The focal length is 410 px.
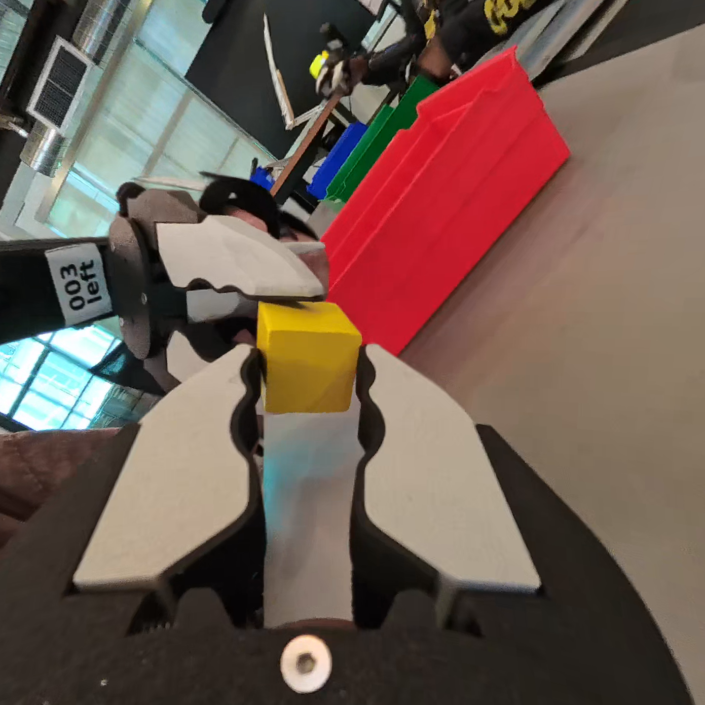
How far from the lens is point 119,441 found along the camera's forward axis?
81 mm

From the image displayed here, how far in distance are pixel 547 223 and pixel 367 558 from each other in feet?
1.176

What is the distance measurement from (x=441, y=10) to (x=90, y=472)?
1410 millimetres

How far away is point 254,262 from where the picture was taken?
142 millimetres

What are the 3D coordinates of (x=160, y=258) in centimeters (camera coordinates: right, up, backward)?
(-9.3, 4.4, -19.1)

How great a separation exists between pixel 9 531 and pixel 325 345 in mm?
385

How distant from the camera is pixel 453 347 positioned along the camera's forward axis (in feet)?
1.187

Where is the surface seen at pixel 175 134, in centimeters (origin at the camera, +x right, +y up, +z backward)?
(-204.7, 246.8, -466.8)

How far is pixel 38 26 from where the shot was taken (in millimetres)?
3564

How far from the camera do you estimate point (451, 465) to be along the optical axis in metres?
0.083

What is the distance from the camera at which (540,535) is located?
0.071 metres

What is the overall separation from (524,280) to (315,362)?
0.266 metres

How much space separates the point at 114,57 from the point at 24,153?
56.09 inches

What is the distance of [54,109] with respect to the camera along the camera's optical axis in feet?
11.965

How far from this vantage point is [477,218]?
394 mm

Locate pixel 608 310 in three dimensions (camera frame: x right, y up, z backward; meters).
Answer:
(0.149, 0.023, -0.261)

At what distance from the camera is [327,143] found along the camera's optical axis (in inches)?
79.01
